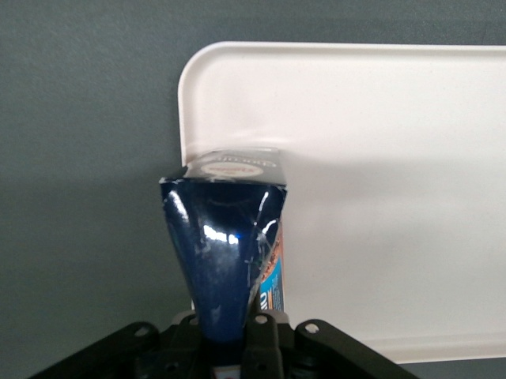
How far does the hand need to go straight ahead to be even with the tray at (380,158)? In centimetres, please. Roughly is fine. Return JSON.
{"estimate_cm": 9}

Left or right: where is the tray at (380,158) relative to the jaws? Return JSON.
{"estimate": "right"}

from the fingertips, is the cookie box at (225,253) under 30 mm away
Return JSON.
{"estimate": false}

